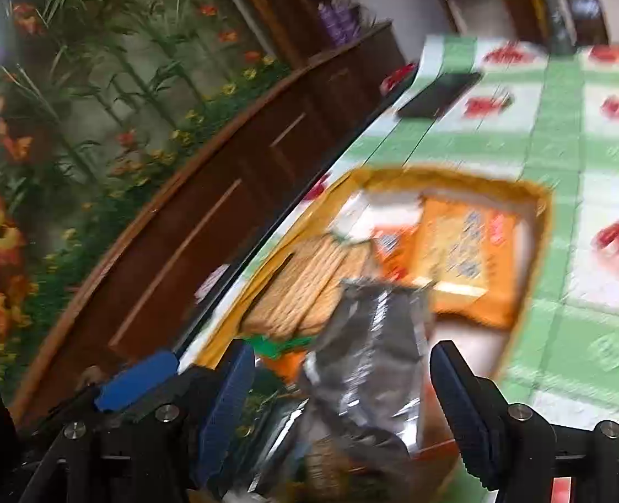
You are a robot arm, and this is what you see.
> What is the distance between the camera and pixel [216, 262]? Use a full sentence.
Measured from the camera, pixel [216, 262] is 108.8 cm away.
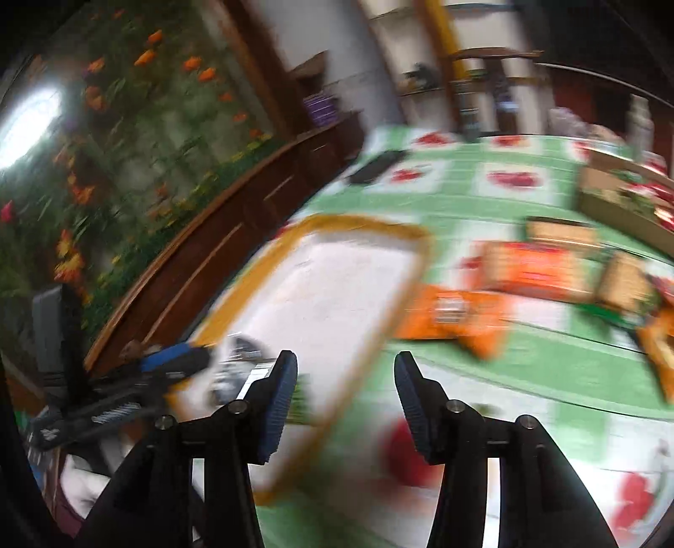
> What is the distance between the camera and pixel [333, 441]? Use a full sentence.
Measured from the camera, pixel [333, 441] is 18.2 cm away.
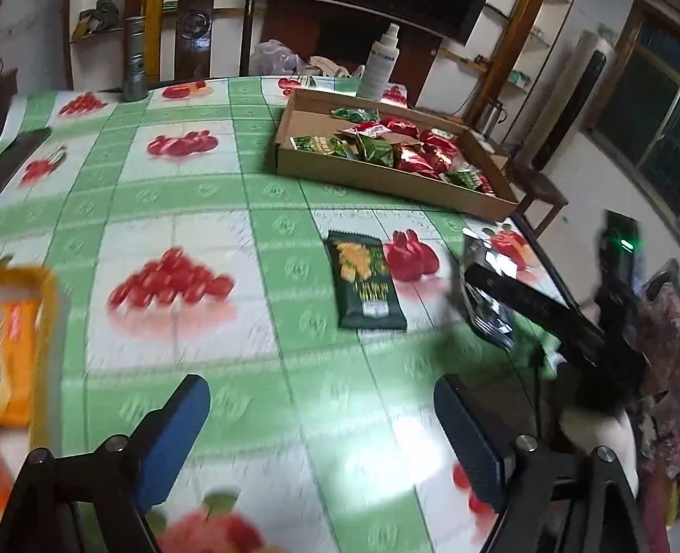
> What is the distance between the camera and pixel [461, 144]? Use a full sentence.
Measured from the camera, pixel [461, 144] is 47.5 cm away.
